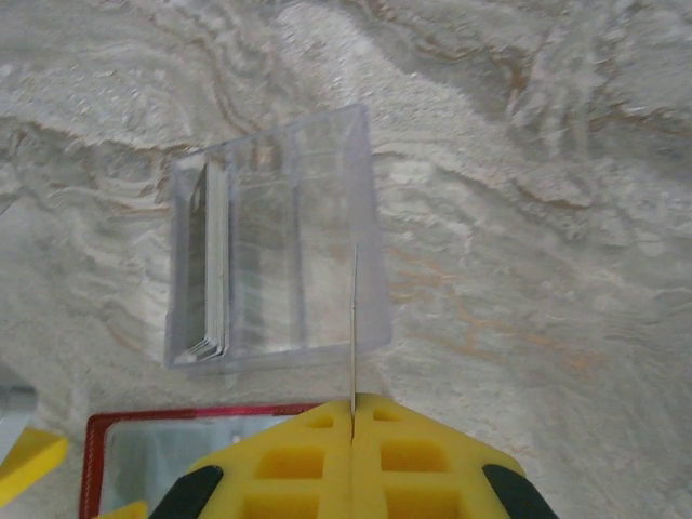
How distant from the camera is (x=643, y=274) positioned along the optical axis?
0.668 ft

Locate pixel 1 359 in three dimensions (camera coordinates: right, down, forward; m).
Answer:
(-0.200, 0.058, 0.242)

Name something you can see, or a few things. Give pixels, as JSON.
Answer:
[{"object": "single credit card", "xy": [354, 324]}]

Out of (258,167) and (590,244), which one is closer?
(590,244)

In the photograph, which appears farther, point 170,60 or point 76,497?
point 170,60

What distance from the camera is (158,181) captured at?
259mm

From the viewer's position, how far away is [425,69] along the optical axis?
9.91 inches

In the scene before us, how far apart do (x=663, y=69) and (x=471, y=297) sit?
0.548 ft

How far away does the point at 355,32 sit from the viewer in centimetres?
26.6

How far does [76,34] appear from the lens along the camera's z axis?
0.30 meters

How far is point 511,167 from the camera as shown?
0.747ft

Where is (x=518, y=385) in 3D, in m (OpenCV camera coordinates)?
(0.081, 0.060, 0.199)

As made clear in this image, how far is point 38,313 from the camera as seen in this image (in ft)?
0.81

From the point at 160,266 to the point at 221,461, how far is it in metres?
0.20

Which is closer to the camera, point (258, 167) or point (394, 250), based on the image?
point (394, 250)

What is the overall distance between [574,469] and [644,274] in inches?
3.88

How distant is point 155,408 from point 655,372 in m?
0.25

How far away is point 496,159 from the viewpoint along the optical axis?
0.755ft
